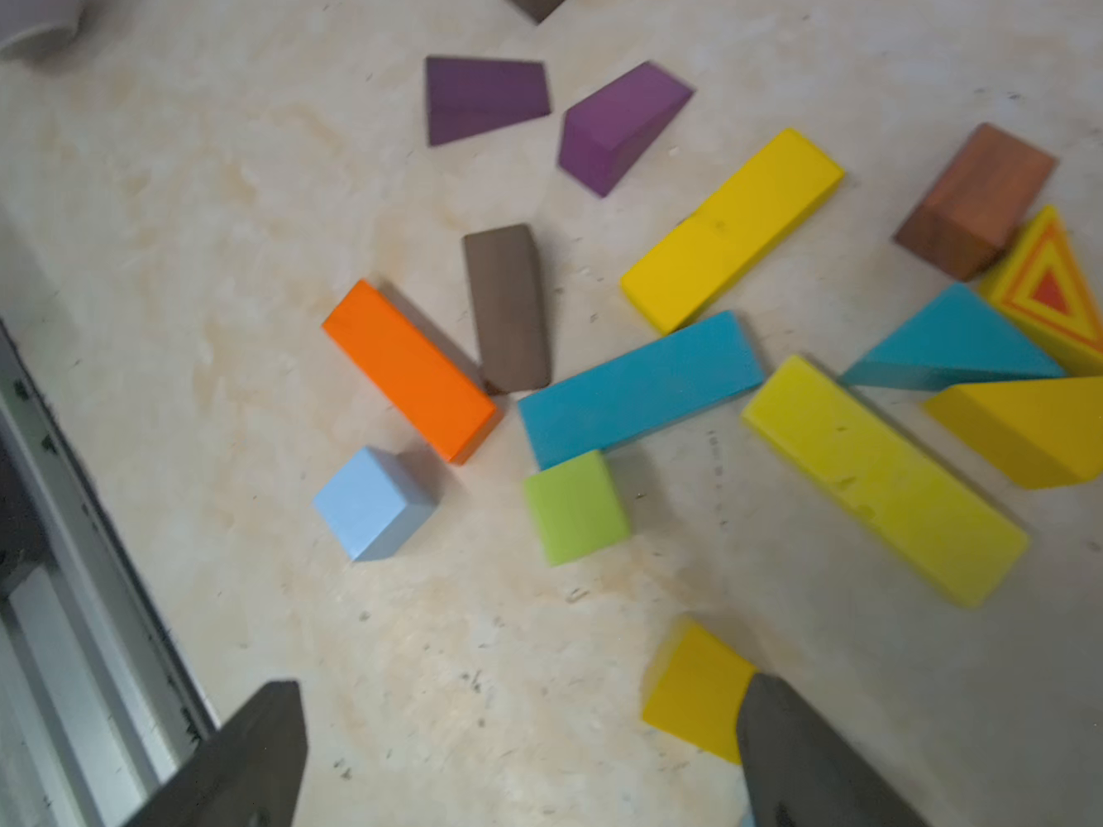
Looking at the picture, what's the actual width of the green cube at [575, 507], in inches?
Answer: 1.2 inches
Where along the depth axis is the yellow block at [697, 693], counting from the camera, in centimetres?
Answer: 16.4 centimetres
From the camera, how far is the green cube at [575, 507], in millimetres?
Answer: 190 millimetres
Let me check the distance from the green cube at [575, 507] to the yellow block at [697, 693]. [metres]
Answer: 0.062 metres
